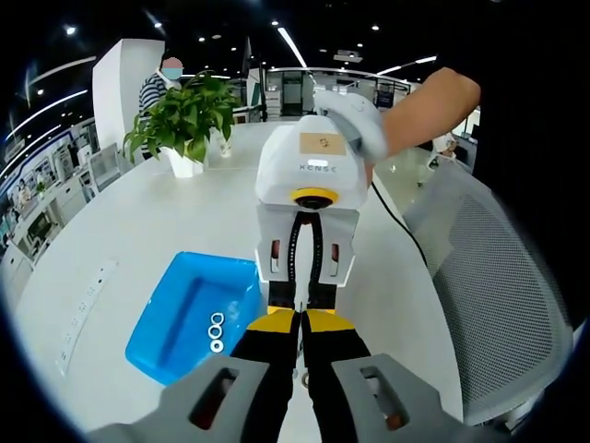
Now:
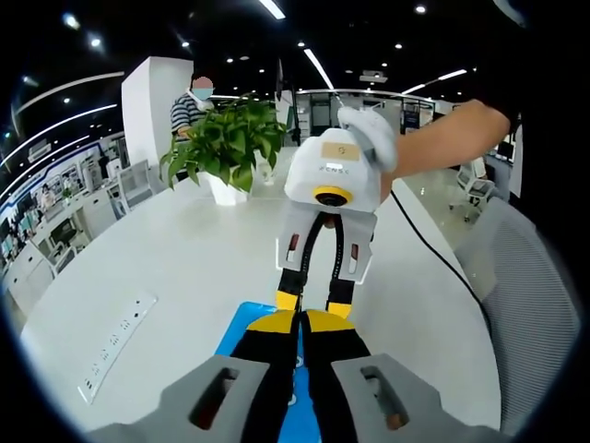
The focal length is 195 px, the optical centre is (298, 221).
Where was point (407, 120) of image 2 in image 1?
[381, 100]
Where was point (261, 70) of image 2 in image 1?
[233, 48]
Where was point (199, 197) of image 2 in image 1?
[161, 173]
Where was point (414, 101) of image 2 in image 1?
[389, 82]
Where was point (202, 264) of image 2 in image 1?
[157, 230]
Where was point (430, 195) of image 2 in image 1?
[400, 173]
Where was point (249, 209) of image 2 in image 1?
[206, 181]
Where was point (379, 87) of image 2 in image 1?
[353, 66]
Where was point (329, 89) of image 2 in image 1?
[302, 67]
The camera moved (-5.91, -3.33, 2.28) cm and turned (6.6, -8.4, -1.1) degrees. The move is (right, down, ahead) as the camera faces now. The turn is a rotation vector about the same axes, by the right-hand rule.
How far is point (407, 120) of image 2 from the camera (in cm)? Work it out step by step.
Match in image 1: (381, 100)
Lens distortion: too large to triangulate
Depth by eye ≈ 472.5 cm
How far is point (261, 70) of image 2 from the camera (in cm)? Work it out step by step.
Match in image 1: (233, 48)
Lens distortion: too large to triangulate
Depth by eye ≈ 381.4 cm
